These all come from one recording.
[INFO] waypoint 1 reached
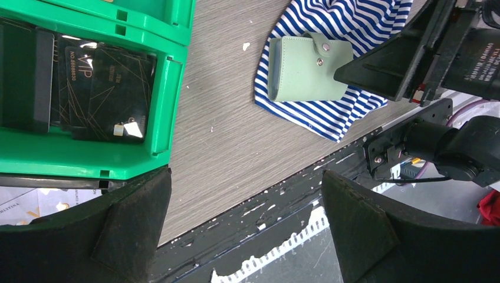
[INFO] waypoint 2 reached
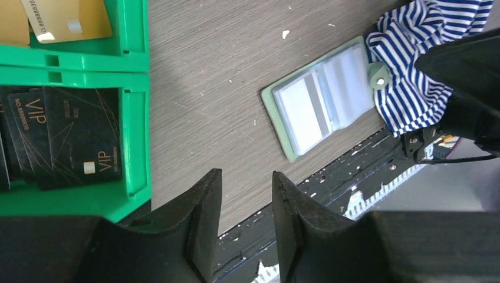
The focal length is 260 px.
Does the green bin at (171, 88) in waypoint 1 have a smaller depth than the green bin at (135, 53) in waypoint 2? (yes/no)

no

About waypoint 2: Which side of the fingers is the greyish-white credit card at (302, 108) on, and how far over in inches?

right by 2.6 inches

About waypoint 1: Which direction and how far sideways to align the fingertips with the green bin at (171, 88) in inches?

left by 2.9 inches

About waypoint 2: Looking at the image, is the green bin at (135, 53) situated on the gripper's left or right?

left

